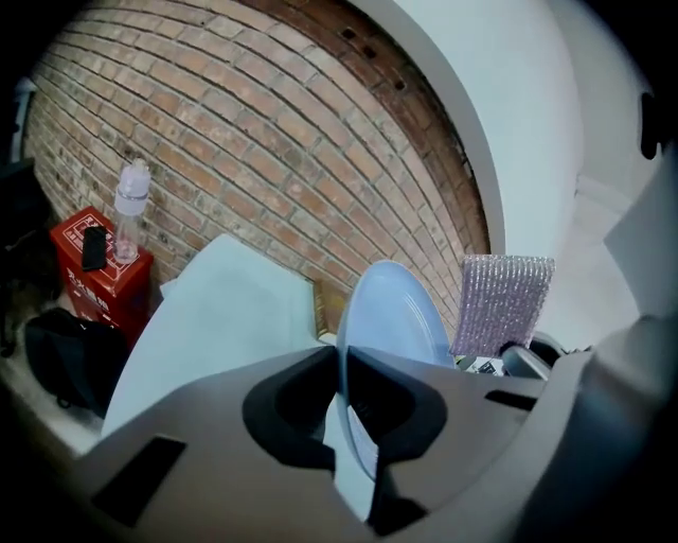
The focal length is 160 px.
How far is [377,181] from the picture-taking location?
1.338ft

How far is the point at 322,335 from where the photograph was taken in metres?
0.361

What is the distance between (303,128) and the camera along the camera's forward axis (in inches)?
11.75

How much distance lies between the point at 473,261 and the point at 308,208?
38.8 centimetres

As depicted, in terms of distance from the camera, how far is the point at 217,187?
320 millimetres

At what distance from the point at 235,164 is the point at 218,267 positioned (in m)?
0.248

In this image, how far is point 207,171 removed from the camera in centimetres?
29.2

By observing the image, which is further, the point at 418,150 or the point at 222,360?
the point at 418,150

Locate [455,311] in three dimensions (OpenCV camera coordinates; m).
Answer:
(0.853, 0.305, 1.004)

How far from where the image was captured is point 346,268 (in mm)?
552

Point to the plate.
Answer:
(391, 314)

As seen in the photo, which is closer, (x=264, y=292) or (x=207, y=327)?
(x=207, y=327)

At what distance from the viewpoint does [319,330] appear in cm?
37.9

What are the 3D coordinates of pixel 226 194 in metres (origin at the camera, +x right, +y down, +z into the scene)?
(-0.283, -0.190, 0.335)

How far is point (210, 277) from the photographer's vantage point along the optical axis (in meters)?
0.275

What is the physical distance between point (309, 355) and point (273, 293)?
0.328 metres

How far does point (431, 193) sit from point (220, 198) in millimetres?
626

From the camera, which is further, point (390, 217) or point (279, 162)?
point (390, 217)
